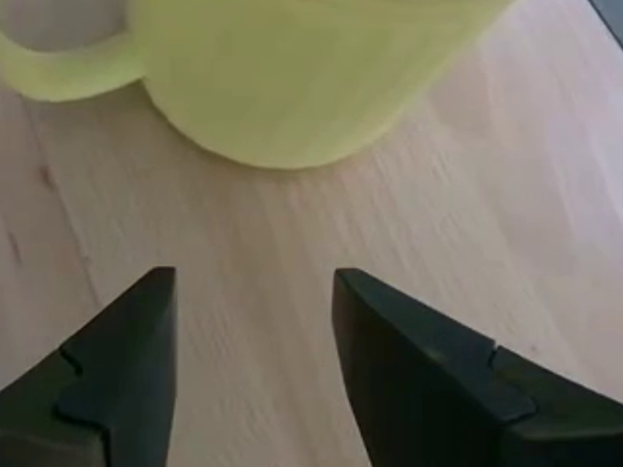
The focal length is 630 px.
<question>Check whether pixel (400,288) lies at a greater depth than pixel (379,31). True or false?</question>
<answer>True.</answer>
<question>What's the camera depth reading for pixel (596,410)? No need to be exact.</question>
<answer>7 centimeters.</answer>
<question>If I drew a straight line from pixel (346,193) to pixel (396,294), how long would it be? No need to be exact.</question>
<answer>9 centimeters.</answer>
